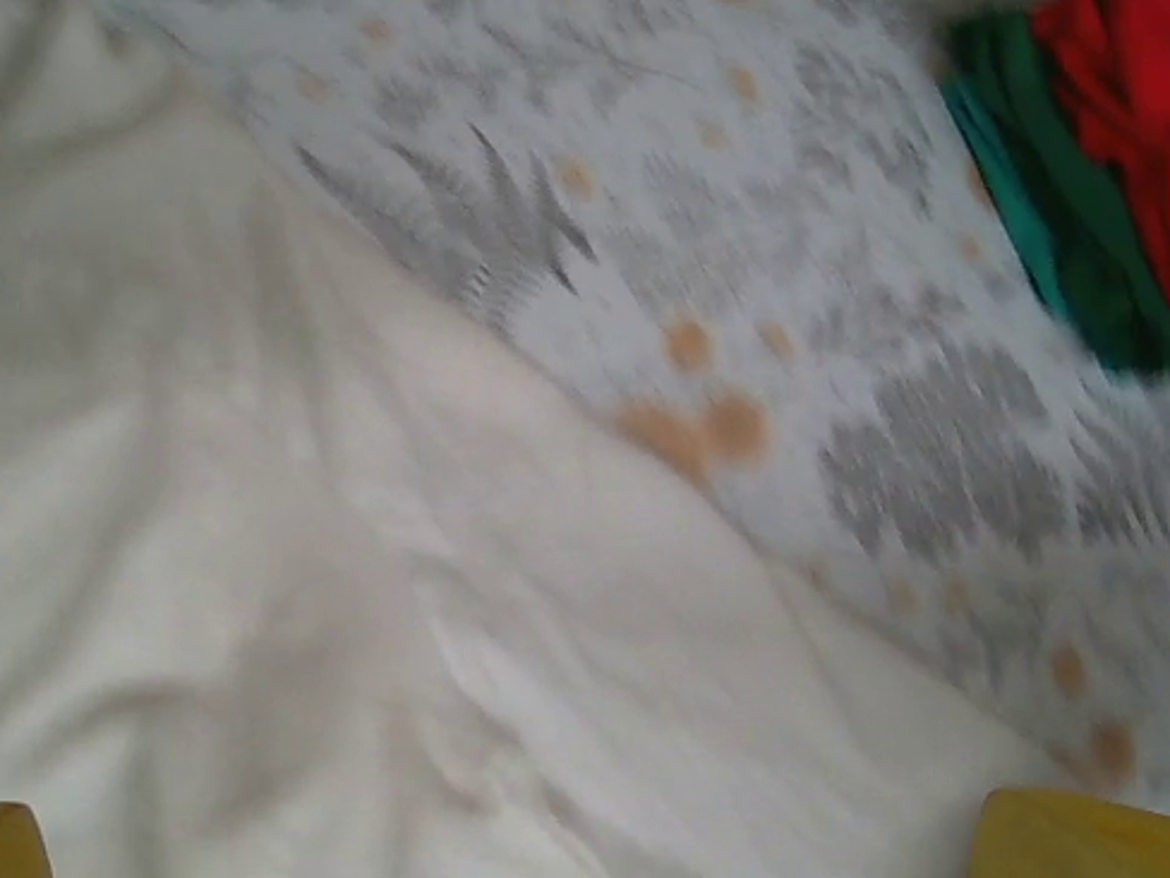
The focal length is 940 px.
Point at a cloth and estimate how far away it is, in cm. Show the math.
Position in the image: (1123, 315)
Edges: (966, 19), (1164, 371)
Size in the image = √((1164 − 966)² + (371 − 19)²) = 404 px
Physical size ≈ 20.7 cm
Distance from the camera = focal length × physical size / size in the image = 940 × 20.7 / 404 = 48.2 cm
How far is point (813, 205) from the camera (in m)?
0.426
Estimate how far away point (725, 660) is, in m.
0.338
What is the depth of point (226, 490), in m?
0.288
